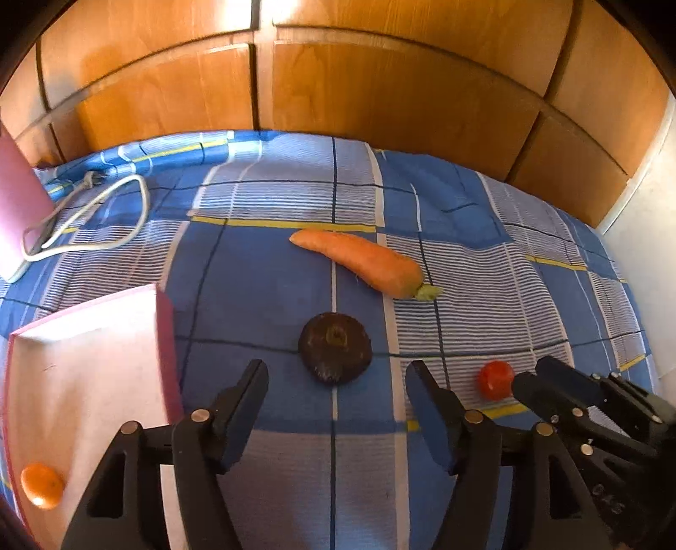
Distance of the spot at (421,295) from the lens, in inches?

about 6.7 inches

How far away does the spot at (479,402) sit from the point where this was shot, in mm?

about 148 millimetres

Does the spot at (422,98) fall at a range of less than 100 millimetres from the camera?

no

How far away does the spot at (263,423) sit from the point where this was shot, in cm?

about 12.8 centimetres

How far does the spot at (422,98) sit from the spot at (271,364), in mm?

about 328 millimetres

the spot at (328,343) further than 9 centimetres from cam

yes

